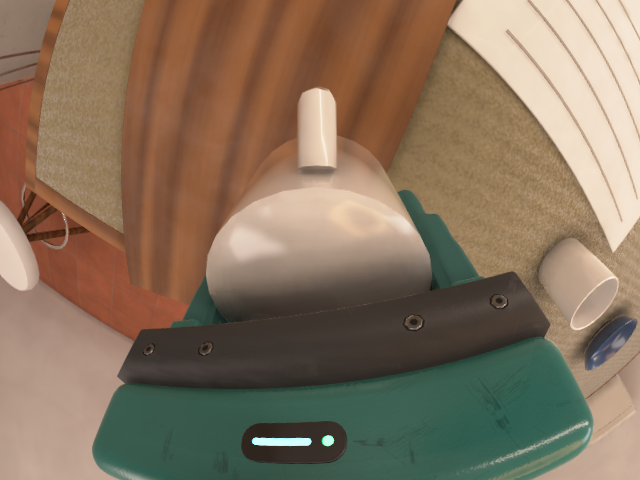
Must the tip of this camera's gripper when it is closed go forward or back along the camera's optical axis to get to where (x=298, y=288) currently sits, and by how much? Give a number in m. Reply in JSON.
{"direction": "back", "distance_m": 0.066}

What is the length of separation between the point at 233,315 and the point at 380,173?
0.075 metres

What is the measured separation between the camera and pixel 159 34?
0.174 metres

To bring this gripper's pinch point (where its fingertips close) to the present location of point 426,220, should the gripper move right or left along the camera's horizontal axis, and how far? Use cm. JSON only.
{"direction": "right", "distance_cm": 4.1}

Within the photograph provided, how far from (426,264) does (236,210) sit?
2.33 inches

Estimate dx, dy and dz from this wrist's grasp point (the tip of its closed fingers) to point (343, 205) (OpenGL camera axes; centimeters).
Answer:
(0.3, -0.1, 8.1)

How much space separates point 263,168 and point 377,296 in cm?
6.5

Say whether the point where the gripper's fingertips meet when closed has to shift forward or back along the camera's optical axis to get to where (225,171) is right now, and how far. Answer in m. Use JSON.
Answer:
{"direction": "forward", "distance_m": 0.092}

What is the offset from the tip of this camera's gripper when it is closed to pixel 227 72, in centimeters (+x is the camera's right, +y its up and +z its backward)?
(-7.9, 12.8, -4.5)

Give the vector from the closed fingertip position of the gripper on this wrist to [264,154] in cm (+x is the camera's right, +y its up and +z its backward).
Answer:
(-5.1, 6.5, -8.4)

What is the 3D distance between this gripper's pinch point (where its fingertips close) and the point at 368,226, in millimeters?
79

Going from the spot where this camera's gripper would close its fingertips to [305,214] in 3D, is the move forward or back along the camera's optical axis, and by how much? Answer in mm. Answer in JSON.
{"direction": "back", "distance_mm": 80}

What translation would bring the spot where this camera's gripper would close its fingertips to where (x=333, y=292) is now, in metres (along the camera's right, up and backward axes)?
(0.002, -0.026, 0.065)

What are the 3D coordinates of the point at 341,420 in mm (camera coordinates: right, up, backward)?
(4, -31, -42)

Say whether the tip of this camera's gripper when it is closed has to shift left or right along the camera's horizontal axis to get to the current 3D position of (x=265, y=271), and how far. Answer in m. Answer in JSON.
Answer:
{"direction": "left", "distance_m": 0.019}

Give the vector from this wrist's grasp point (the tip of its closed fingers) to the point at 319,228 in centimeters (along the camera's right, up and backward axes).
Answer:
(-0.3, -0.6, 7.8)

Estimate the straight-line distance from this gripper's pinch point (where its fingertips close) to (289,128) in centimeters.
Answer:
11.4

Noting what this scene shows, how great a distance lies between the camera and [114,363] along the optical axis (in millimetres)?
1446

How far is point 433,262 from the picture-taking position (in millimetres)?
91

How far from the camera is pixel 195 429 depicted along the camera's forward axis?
4.4cm
